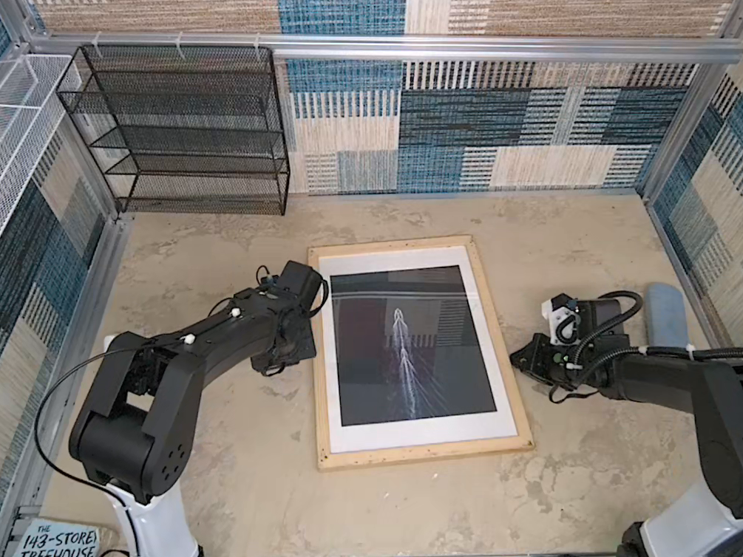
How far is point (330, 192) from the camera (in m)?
1.268
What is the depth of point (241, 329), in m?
0.624
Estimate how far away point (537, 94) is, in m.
1.094
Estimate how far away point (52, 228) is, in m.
1.043
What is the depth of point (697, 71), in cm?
104.7
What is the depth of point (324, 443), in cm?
87.5
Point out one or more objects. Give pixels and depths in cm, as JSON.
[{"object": "black wire shelf rack", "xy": [172, 128], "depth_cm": 112.8}]
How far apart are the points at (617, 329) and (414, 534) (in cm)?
41.3
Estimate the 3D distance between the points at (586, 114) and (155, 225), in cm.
92.7
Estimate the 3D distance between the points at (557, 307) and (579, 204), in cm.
40.0
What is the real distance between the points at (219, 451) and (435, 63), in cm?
76.8
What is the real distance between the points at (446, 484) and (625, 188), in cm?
80.9
